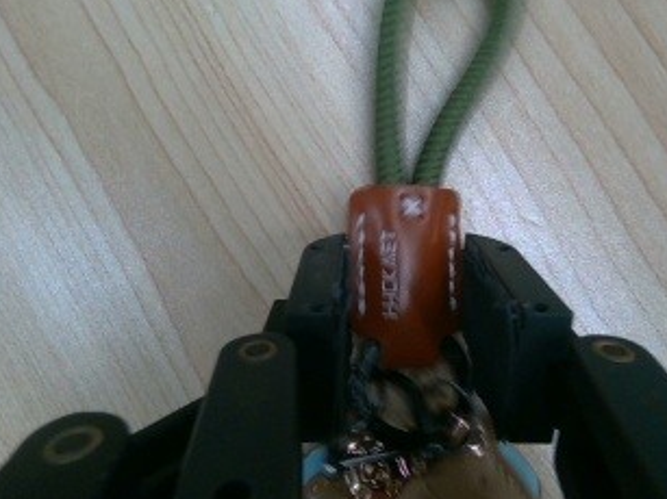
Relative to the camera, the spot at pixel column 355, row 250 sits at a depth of 0.088 m.
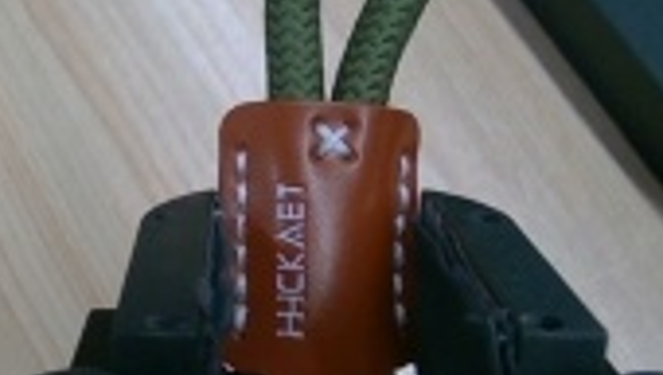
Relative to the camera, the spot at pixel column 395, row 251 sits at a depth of 0.089 m.
